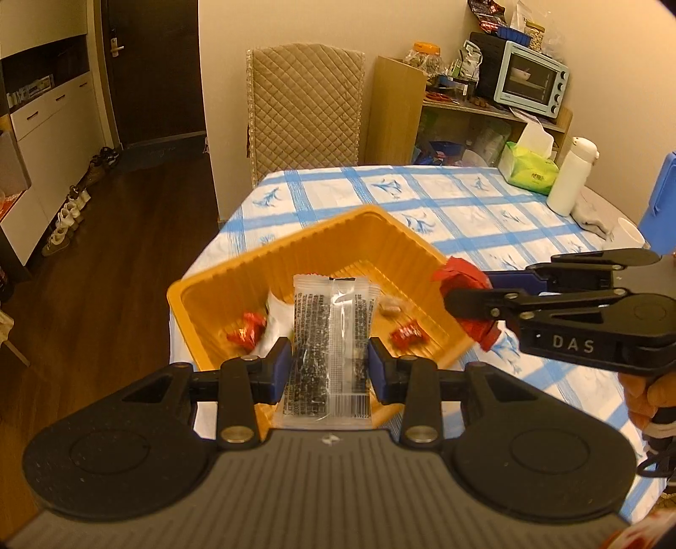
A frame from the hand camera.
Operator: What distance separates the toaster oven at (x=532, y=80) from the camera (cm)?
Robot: 102.3
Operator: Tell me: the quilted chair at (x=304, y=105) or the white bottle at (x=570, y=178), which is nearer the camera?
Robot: white bottle
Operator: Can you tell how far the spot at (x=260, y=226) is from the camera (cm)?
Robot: 45.9
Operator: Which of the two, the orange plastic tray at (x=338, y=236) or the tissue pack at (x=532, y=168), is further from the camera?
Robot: tissue pack
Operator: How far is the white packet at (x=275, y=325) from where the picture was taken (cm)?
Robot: 30.7
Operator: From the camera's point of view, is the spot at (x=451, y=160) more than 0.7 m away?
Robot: yes
